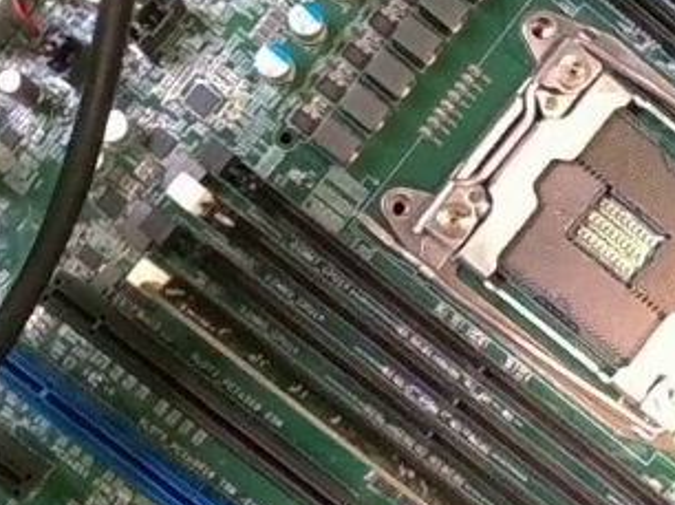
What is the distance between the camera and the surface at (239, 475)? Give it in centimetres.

Approximately 21.4 centimetres.

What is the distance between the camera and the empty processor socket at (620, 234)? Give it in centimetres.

Approximately 21.5 centimetres.

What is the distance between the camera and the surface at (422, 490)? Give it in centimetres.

Approximately 21.2 centimetres.

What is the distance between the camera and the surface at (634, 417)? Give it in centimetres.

Approximately 20.8 centimetres.

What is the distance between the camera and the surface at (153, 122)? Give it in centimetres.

Approximately 21.9 centimetres.

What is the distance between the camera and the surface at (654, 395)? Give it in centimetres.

Approximately 20.7 centimetres.

